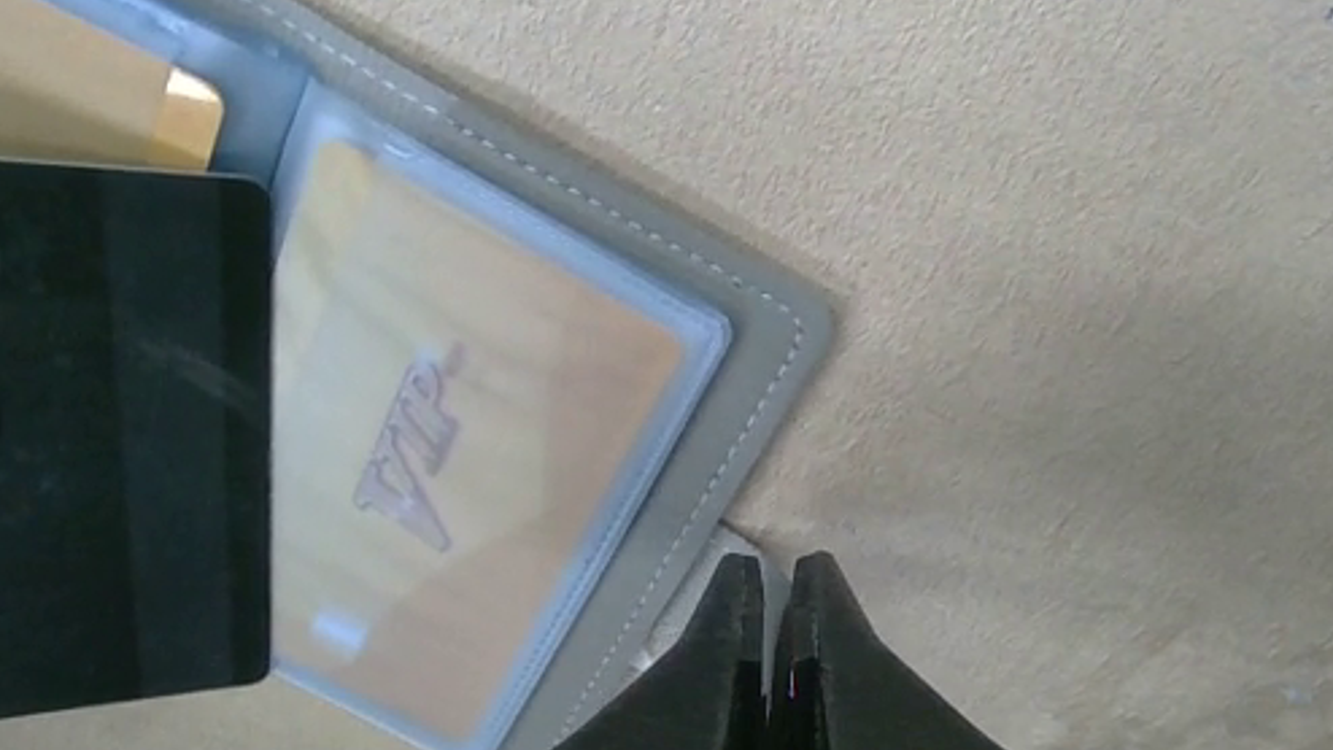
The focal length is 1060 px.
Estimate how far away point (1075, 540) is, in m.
0.166
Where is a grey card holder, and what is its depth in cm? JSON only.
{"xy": [281, 66], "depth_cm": 13.3}
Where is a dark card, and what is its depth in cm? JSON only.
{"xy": [90, 303], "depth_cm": 13.4}
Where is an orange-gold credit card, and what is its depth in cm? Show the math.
Position in the image: (468, 395)
Endpoints: (276, 383), (581, 545)
Size in the image = √((581 - 276)² + (545 - 383)²) = 345 px
Physical size ≈ 4.9 cm
Distance = focal length × physical size / size in the image = 1060 × 4.9 / 345 = 15.1 cm
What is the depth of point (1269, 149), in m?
0.137
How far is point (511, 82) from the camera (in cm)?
13.9
